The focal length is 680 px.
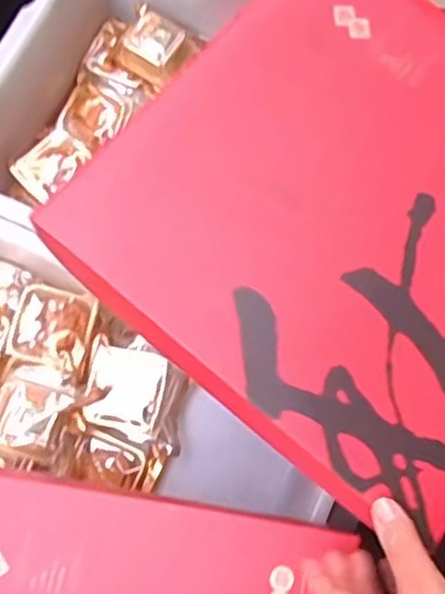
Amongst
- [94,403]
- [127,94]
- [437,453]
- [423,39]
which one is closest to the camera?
[437,453]

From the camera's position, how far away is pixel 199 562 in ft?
1.772

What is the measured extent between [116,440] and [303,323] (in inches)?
13.01

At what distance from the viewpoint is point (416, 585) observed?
399 millimetres

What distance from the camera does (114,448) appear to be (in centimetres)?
72.1

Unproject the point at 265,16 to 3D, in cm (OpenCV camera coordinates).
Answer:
(3.6, -23.0, 54.4)

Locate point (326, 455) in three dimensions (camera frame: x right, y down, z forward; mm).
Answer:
(70, 105, 448)

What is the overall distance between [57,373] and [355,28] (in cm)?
45.1

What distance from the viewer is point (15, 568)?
53.3 centimetres

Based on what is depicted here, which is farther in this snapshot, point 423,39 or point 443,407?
point 423,39

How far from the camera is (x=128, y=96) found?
84.0 centimetres

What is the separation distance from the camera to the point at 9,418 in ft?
2.241

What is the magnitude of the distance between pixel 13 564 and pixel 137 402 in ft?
0.691

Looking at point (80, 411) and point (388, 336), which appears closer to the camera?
point (388, 336)

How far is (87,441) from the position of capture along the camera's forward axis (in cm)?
72.0

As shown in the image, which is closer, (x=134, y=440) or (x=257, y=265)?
(x=257, y=265)

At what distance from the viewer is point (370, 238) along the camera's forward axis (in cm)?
48.8

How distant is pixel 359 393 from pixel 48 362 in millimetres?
380

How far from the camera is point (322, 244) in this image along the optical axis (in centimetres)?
48.5

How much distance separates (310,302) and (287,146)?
0.412 ft

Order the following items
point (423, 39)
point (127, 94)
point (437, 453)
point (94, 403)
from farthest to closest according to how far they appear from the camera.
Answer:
point (127, 94) > point (94, 403) > point (423, 39) > point (437, 453)

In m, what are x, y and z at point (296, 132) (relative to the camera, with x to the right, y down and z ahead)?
(0.057, -0.127, 0.514)

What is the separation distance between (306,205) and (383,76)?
12.8 centimetres
